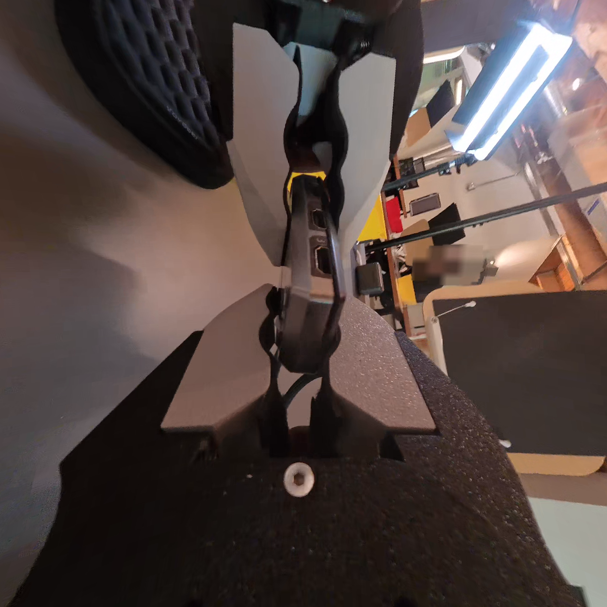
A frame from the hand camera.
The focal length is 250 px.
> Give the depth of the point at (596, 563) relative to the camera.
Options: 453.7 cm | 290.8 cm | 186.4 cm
290.8 cm
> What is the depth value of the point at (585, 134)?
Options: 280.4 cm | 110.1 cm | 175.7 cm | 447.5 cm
280.4 cm
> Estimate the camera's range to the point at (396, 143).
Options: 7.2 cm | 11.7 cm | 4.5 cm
11.7 cm
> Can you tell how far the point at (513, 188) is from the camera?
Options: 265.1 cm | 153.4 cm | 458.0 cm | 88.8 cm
458.0 cm
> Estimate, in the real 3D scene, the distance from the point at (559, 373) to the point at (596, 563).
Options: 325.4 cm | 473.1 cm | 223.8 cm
473.1 cm
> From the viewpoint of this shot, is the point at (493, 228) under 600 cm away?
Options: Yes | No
Yes
